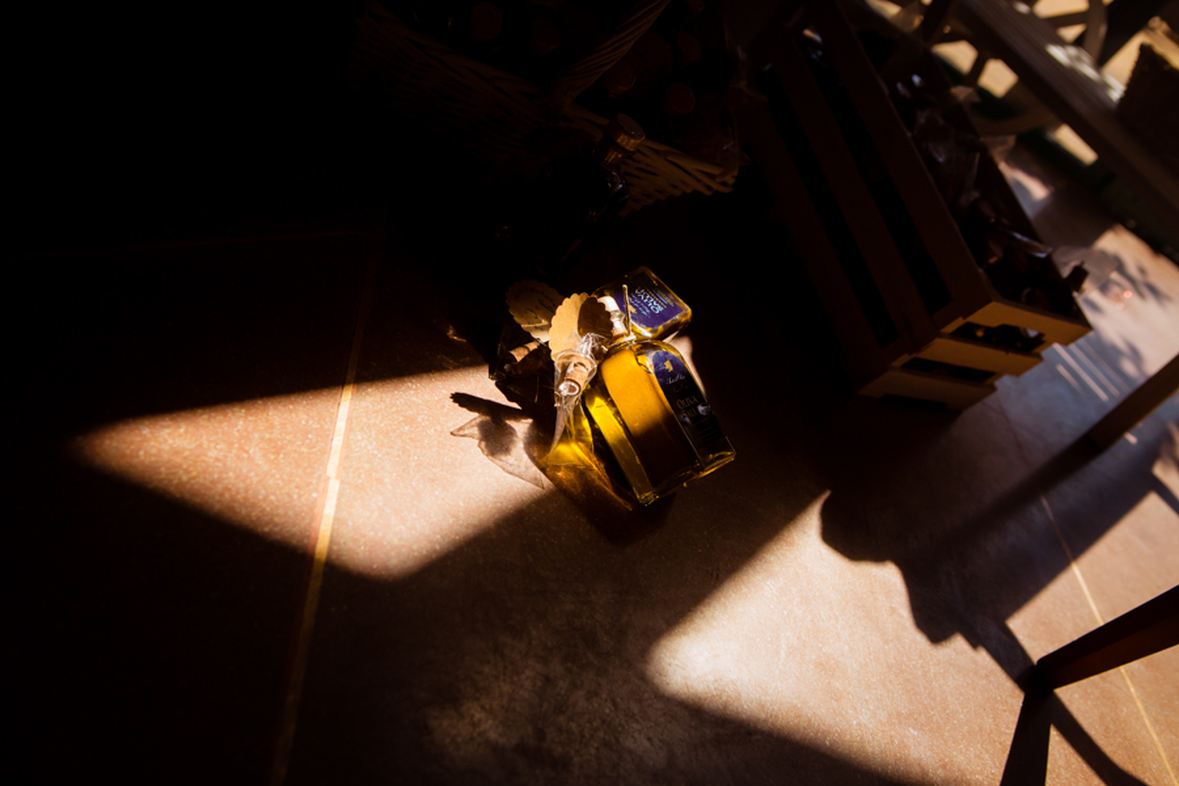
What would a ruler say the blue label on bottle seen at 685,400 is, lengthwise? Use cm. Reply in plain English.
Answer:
It's 8.4cm long.
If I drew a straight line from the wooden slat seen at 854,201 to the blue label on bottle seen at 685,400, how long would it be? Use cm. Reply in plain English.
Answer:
I get 40.5cm.
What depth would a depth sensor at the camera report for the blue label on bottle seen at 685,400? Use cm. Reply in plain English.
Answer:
Roughly 53.8cm from the viewpoint.
